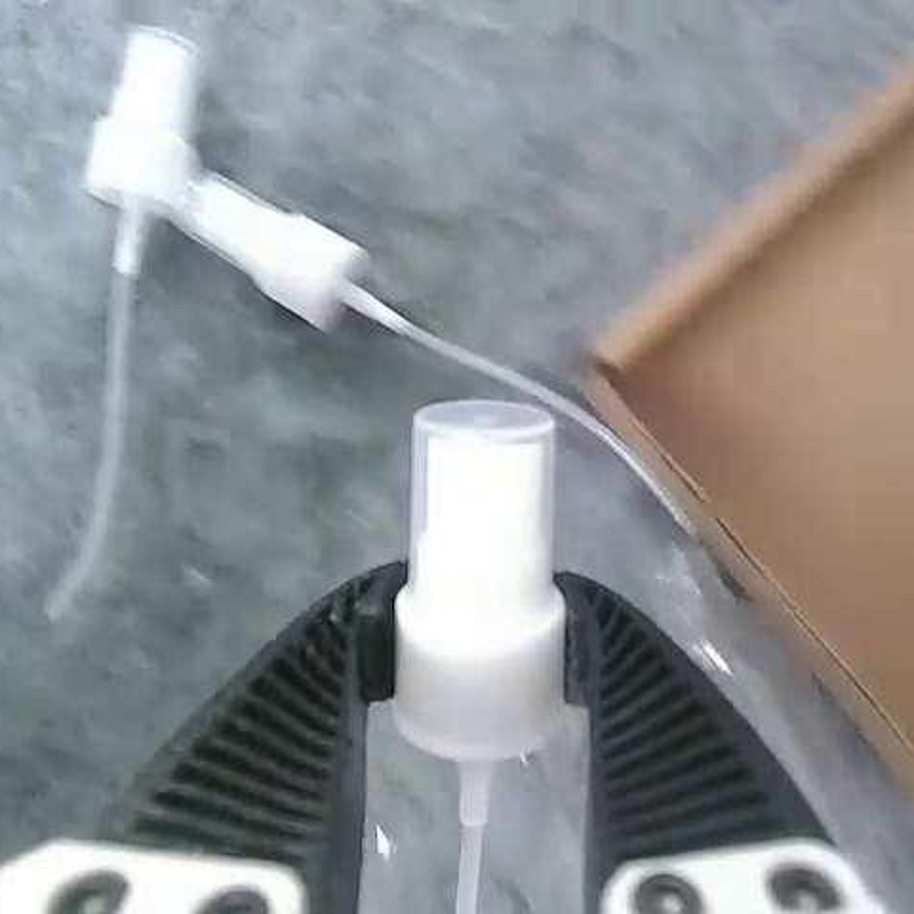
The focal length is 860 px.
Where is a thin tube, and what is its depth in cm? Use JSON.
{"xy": [73, 579], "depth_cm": 22.8}
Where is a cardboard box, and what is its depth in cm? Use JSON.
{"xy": [886, 427], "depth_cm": 24.3}
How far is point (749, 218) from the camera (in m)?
0.236
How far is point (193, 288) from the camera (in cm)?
22.9
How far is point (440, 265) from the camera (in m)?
0.233
